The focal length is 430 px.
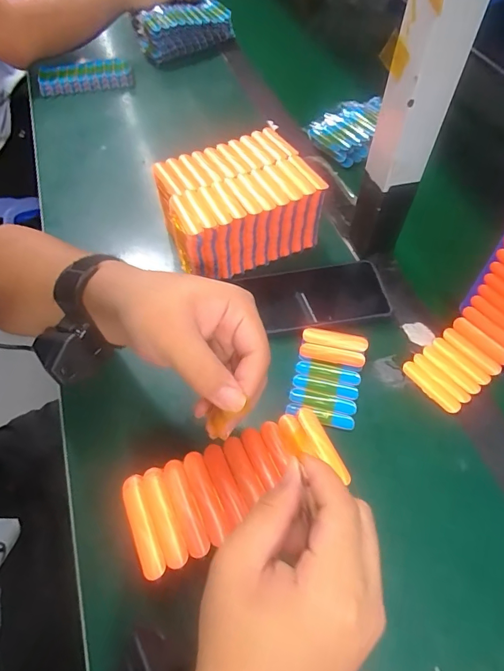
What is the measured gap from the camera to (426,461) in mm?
373

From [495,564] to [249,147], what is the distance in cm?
46.7

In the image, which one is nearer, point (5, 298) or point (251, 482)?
point (251, 482)

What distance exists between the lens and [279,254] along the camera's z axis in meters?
0.496

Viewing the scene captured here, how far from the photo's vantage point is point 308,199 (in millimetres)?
447

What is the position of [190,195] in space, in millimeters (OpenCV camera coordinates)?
(-63, -144, 439)

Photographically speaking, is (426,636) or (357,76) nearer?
(426,636)

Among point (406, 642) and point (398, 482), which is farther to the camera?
point (398, 482)

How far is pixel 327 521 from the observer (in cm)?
20.0

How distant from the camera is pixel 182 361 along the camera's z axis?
0.247 meters

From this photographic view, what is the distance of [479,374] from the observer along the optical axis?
419 millimetres

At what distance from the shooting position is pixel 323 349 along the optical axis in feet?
1.405

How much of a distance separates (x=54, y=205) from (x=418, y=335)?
51.2 cm

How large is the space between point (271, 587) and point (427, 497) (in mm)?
219

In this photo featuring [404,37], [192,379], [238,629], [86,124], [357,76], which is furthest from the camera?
[357,76]

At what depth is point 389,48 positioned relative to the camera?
0.352 meters

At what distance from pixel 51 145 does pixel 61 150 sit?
2.5 cm

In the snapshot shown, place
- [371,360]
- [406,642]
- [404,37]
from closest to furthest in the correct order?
[406,642]
[404,37]
[371,360]

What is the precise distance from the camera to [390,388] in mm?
418

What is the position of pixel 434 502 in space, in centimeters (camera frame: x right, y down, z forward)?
(15.1, 13.9, 35.6)

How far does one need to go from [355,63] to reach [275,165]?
0.817 m

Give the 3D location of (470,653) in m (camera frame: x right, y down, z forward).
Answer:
(0.153, 0.223, 0.301)

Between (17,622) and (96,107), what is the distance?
718 millimetres
